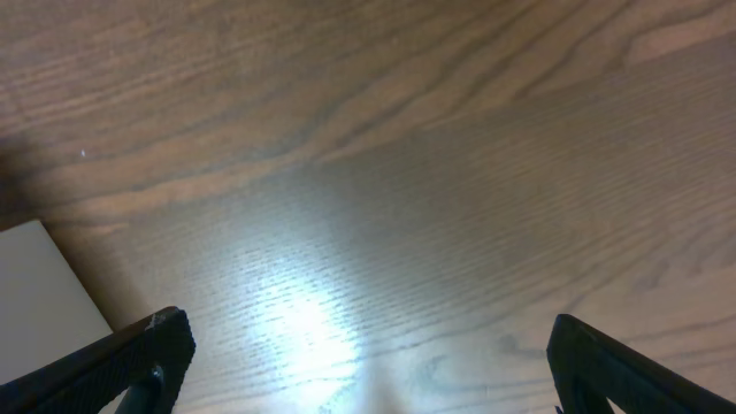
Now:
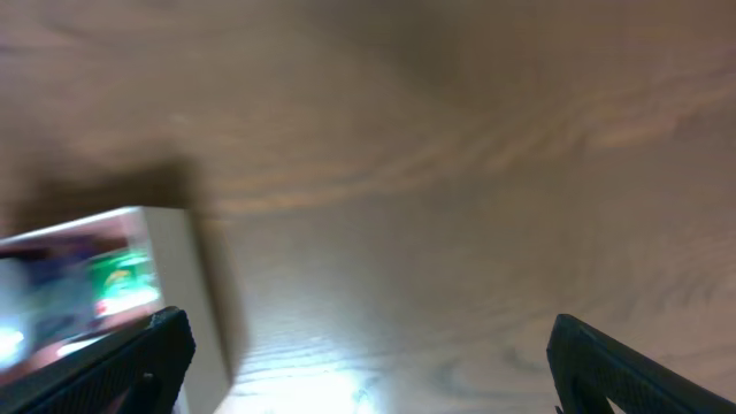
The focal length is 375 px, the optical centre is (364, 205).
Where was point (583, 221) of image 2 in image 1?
[616, 174]
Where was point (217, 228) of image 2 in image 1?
[97, 235]
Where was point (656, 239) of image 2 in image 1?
[710, 189]
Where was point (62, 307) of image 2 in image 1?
out of view
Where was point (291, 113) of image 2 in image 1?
[164, 45]
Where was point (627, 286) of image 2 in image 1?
[661, 252]
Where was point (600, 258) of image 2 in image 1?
[632, 220]
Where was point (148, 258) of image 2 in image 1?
out of view
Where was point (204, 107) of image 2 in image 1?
[11, 46]
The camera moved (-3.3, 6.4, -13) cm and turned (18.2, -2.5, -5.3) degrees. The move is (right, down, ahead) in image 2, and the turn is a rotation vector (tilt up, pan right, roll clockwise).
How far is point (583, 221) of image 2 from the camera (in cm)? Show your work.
In image 1: (616, 174)
Lens distortion: small
Corrected for the turn = (616, 174) rotated by (-18.2, 2.5, 5.3) degrees = (646, 322)
Parallax in y = 322 - 221 = 101 px
Pixels from centre = 322 - 205 = 117 px
Depth = (focal length · move down - pixels from centre · move ahead) / parallax = (375 · 6.4 - 117 · (-13)) / 101 = (2400 - (-1521)) / 101 = 3921 / 101 = 38.8 cm
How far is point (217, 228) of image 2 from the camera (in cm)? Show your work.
In image 1: (97, 235)
Lens distortion: small
Corrected for the turn = (97, 235) rotated by (-18.2, 2.5, 5.3) degrees = (97, 333)
Parallax in x = 97 - 217 = -120 px
Pixels from centre = 97 - 364 = -267 px
Depth = (focal length · move right - pixels from centre · move ahead) / parallax = (375 · (-3.3) - (-267) · (-13)) / (-120) = (-1237.5 - 3471) / (-120) = -4708.5 / (-120) = 39.2 cm
